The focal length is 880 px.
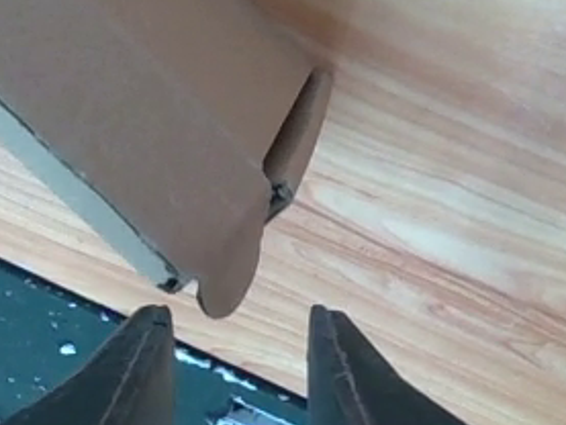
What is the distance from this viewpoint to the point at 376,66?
27.7 cm

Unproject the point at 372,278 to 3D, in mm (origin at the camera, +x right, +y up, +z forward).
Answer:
(30, -23, 302)

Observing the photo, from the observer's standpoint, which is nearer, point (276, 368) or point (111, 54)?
point (111, 54)

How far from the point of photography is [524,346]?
0.303 meters

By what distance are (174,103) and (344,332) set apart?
0.057 meters

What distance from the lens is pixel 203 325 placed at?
318 mm

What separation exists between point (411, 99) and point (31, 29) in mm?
153

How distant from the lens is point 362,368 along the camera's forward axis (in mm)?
110

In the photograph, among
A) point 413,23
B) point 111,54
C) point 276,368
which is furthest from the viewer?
point 276,368

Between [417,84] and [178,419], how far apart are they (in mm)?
153

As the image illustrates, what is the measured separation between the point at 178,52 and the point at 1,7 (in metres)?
0.037

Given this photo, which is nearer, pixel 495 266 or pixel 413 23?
pixel 413 23

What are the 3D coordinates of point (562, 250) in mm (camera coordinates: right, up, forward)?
(91, -12, 289)

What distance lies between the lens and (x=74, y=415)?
0.093m

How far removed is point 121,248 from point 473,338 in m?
0.176

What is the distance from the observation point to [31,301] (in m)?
0.324

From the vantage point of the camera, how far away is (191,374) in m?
0.324

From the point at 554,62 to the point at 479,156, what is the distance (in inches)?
1.43

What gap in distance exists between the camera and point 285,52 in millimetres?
258

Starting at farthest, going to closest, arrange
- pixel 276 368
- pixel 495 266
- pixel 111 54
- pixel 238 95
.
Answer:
pixel 276 368, pixel 495 266, pixel 238 95, pixel 111 54

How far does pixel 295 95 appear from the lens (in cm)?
22.9

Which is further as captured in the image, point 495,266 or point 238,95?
point 495,266

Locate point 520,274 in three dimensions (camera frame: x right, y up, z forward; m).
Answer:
(0.078, -0.021, 0.294)
